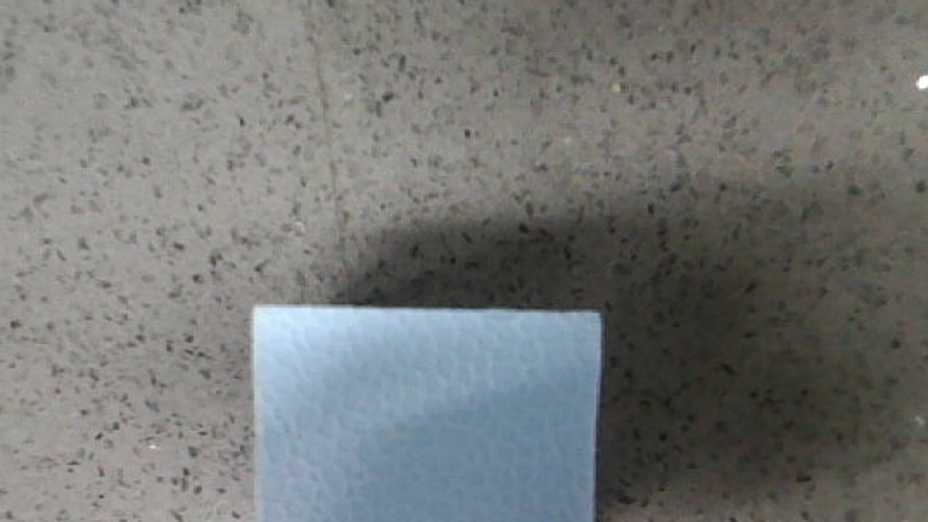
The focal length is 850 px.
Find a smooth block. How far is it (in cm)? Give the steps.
Pixel: (429, 434)
Edges: (257, 482), (593, 490)
Apparent size = sqrt((593 - 257)^2 + (490 - 482)^2) = 336 px
True size ≈ 5.8 cm
Depth = focal length * true size / apparent size = 850 * 5.8 / 336 = 14.7 cm
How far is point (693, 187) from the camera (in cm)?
20.1
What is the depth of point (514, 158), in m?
0.203
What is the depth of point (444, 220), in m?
0.204
